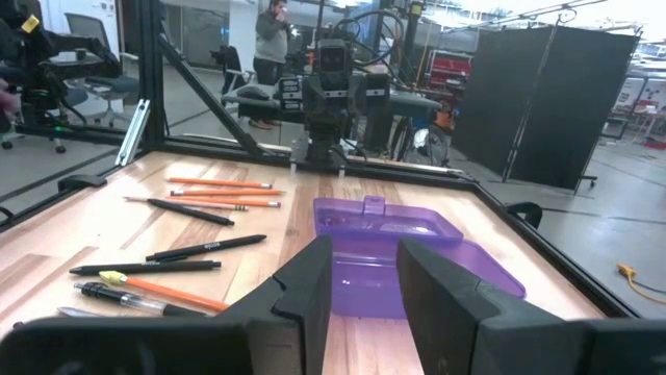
(1) If the gripper pulled the black pen seen at (x=181, y=253) sideways toward itself, which way would the black pen seen at (x=181, y=253) slide, right or left, from the camera's view?
Solution: right
(2) After spinning the image half a turn, is the black pen seen at (x=181, y=253) on the left-hand side?
Solution: no
